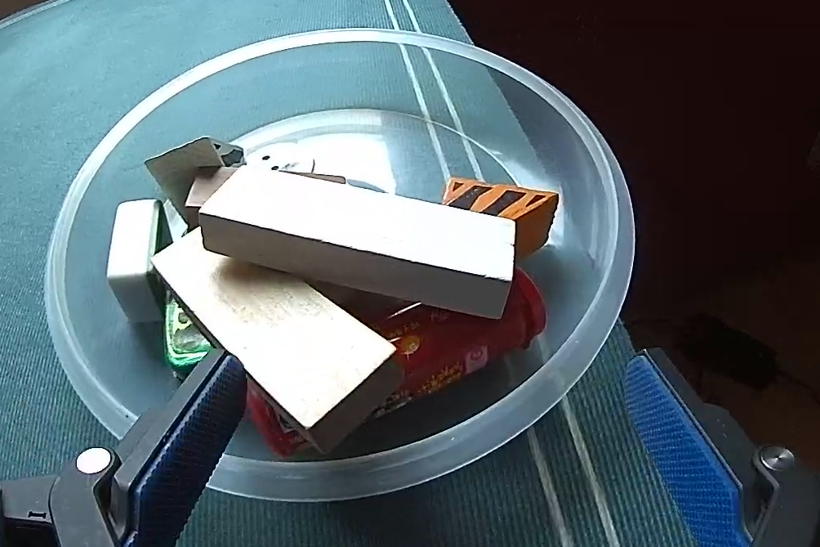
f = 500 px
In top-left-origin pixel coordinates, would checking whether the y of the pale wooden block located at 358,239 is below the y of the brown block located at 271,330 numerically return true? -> yes
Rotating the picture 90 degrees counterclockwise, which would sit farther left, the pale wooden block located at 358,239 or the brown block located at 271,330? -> the pale wooden block
